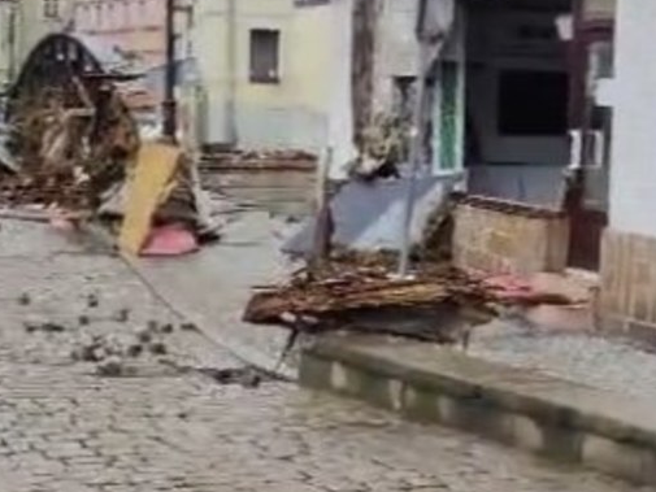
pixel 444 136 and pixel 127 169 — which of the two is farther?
pixel 127 169

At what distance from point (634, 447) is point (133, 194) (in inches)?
529

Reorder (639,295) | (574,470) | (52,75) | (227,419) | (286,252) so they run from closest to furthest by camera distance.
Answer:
(574,470) < (227,419) < (639,295) < (286,252) < (52,75)

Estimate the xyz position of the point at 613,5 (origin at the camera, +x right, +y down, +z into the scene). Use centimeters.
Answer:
(213, -180, 1293)

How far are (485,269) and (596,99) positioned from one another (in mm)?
2496

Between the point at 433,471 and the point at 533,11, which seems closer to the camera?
the point at 433,471

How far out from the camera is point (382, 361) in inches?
370

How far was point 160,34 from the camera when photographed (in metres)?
68.3

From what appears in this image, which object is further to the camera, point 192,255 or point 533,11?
point 192,255

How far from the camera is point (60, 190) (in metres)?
26.1

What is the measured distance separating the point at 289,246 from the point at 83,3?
6335 cm

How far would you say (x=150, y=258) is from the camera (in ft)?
61.0

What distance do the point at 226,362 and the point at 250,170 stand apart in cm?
2043

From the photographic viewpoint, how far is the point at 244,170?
3175cm

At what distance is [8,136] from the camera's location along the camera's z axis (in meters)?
29.2

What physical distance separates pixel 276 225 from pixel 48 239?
3301 mm

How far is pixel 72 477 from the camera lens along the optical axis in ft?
25.8

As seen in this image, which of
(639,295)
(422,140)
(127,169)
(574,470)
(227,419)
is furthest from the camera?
(127,169)

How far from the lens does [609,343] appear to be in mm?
11689

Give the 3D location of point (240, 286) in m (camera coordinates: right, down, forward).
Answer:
(-0.79, 0.37, 15.94)

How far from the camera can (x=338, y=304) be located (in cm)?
1021

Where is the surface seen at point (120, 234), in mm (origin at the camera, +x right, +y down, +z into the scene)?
(-2419, -134, 20439)

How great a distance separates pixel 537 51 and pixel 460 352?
23.6 ft
